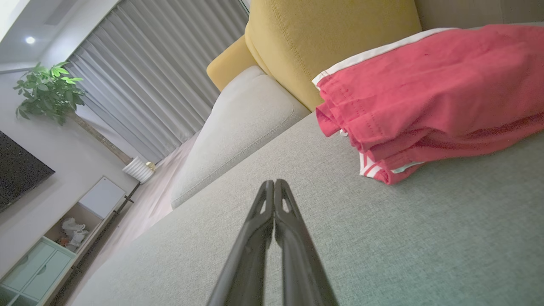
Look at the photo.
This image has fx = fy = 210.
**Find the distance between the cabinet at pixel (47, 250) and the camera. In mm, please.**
1678 mm

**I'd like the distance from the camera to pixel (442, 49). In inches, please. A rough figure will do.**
7 in

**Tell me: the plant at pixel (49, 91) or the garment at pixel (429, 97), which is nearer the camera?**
The garment

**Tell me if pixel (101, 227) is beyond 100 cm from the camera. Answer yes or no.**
Yes

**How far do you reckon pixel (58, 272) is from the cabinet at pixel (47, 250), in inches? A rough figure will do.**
8 in

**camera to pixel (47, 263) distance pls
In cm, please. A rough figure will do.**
163 cm

